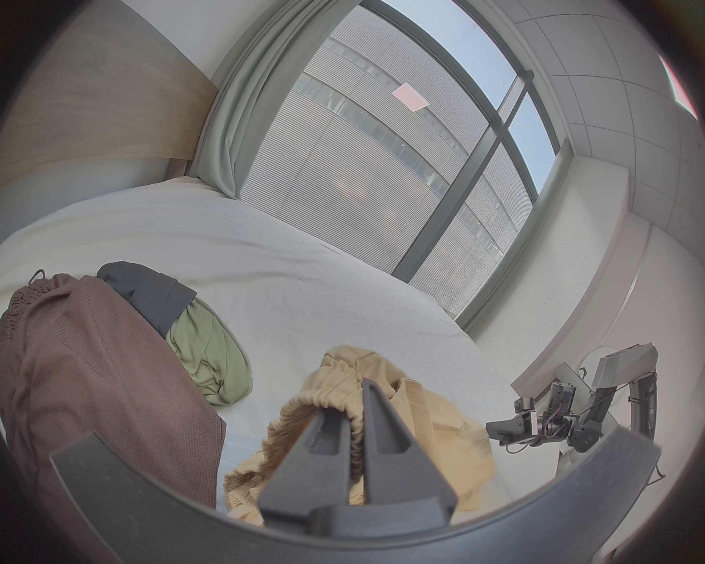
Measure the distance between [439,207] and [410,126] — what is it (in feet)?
2.116

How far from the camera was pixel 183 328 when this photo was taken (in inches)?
7.28

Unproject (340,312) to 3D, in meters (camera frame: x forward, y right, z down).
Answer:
(0.525, -0.032, 0.082)

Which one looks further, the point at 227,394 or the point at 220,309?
the point at 220,309

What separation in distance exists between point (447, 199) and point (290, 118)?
1226mm

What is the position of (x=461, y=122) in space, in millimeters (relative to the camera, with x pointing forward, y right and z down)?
(1057, 845, -1238)

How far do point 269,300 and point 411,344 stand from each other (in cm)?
46.5

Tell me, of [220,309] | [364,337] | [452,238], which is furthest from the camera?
[452,238]

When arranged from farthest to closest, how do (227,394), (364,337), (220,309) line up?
(364,337) > (220,309) > (227,394)

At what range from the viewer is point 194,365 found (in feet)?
0.556

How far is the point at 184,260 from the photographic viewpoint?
1.012ft

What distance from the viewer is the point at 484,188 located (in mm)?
1289

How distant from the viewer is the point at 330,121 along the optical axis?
2.919ft

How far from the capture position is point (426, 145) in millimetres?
1109

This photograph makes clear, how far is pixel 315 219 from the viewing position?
1170 millimetres

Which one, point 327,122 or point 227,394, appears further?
point 327,122

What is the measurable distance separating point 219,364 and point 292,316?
0.673 ft

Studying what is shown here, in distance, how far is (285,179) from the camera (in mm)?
992

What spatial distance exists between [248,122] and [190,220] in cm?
64.6

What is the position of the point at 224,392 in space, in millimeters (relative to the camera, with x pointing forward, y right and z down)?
(177, -149, 128)

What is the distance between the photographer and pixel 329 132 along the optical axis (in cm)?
92.5

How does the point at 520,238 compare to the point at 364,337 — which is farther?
the point at 520,238

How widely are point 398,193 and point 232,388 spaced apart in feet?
4.534
